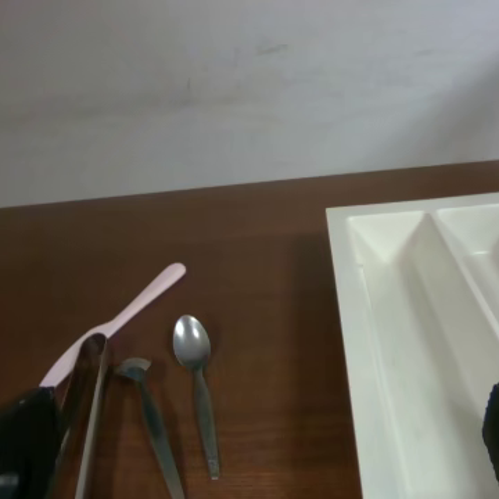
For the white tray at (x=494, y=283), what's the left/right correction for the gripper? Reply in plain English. My estimate is 18.5 centimetres right.
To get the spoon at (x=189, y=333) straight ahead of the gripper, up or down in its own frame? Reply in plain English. It's down in the gripper's frame.
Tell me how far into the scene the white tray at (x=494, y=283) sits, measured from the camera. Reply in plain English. I'd estimate 38.2 centimetres.
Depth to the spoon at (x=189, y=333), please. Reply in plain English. It's 33.1 centimetres away.
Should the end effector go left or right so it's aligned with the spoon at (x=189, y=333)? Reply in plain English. Left, judging by the image.
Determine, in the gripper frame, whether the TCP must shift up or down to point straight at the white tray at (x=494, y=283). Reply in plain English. Move the gripper down.
